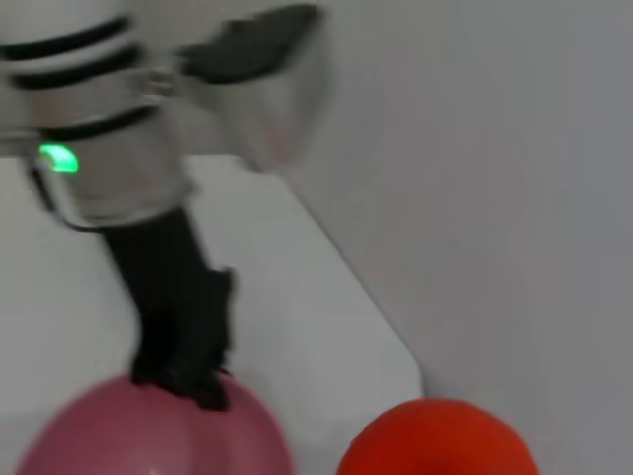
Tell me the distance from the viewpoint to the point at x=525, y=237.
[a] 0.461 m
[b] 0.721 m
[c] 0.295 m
[a] 0.461 m
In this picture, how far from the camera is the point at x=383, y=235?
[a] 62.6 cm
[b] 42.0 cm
[a] 62.6 cm
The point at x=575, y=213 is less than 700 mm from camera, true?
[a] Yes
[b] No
[a] Yes
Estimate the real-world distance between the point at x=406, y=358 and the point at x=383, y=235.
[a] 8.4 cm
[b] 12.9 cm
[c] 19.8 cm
[b] 12.9 cm
